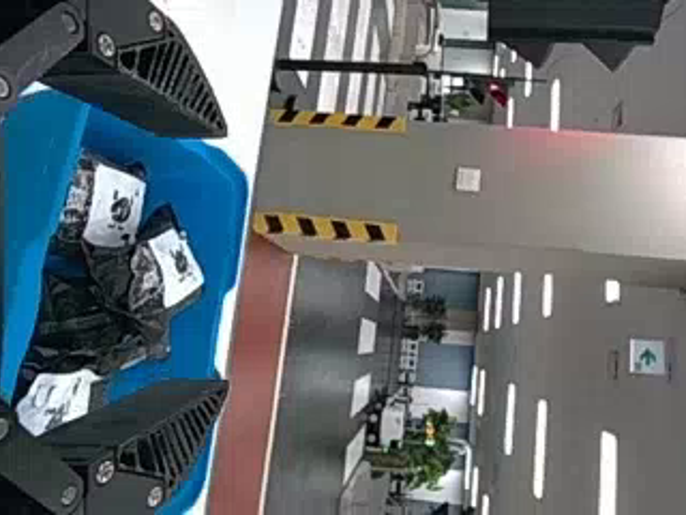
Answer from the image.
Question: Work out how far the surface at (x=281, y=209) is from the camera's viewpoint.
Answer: approximately 2.620 m

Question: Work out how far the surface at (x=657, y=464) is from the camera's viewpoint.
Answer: approximately 3.020 m

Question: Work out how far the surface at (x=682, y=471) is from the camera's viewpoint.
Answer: approximately 2.715 m

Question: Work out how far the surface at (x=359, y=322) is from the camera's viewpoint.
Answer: approximately 6.858 m

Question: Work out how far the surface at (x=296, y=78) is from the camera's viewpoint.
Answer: approximately 3.171 m

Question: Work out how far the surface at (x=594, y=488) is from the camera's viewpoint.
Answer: approximately 4.171 m

